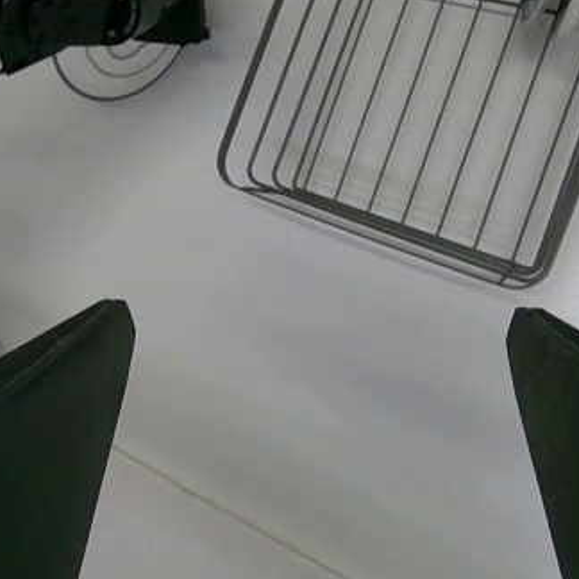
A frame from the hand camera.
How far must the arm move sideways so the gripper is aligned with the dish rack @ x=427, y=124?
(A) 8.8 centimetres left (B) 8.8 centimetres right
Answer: (B) 8.8 centimetres right
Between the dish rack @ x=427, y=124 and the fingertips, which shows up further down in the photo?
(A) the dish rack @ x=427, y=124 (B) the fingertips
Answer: (B) the fingertips
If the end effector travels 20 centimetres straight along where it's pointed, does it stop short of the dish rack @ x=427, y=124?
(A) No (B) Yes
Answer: (B) Yes
